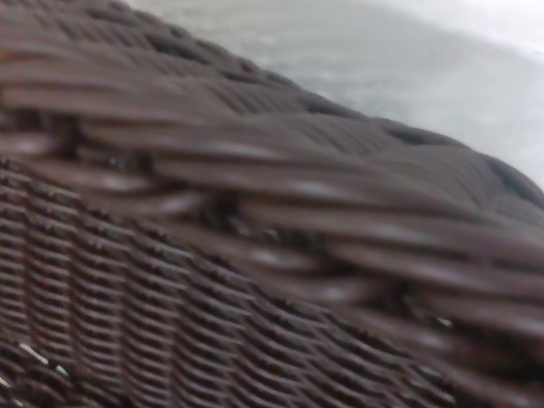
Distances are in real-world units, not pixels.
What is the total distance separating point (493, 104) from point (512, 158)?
0.052 ft

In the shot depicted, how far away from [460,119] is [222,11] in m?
0.080

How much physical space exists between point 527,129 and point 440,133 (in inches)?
0.90

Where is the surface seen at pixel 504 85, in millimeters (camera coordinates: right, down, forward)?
(63, -32, 170)

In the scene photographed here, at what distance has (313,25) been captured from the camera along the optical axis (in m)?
0.188

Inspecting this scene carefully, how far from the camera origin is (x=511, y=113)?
0.562 feet

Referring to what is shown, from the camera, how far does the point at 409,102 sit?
182 mm

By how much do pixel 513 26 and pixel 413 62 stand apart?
1.07 inches

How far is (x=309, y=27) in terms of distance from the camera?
188mm

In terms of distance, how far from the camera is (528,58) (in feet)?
0.546

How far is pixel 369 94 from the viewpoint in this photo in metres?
0.186

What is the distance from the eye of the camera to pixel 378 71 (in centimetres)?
18.3

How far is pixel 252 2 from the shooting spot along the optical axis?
19.4cm

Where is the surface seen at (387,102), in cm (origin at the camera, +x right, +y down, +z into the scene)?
(3.4, -3.0, 18.4)

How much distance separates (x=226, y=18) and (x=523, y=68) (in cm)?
8.9

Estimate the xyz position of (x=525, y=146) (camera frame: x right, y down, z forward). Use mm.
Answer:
(69, -16, 172)

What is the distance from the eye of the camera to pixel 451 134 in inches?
7.05
